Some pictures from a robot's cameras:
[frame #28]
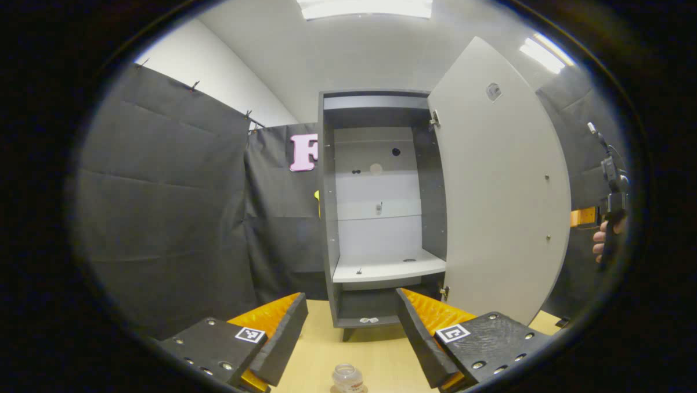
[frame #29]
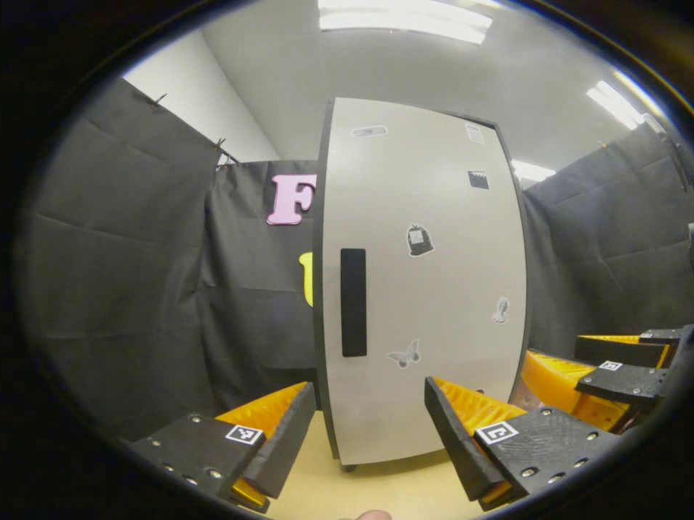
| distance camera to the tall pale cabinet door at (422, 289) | 11.6 inches |
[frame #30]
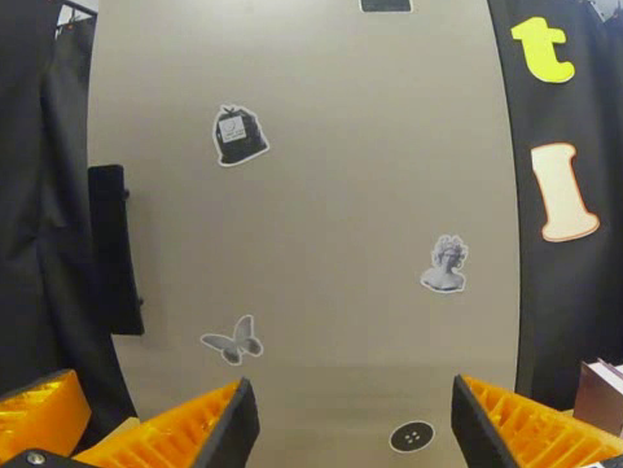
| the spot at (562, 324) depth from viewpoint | 32.8 inches |
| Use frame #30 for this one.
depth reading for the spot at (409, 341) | 12.1 inches |
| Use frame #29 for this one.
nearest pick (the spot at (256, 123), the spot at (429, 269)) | The spot at (429, 269) |
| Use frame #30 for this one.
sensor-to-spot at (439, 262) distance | 11.9 inches |
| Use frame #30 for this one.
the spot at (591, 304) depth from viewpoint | 32.8 inches |
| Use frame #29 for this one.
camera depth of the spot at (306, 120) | 82.2 inches |
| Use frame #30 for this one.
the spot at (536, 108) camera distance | 36.9 inches |
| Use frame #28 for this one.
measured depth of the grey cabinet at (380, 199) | 29.6 inches |
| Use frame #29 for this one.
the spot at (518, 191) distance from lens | 12.9 inches |
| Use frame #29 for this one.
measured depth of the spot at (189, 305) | 31.6 inches |
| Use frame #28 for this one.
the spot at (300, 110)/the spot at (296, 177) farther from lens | The spot at (300, 110) |
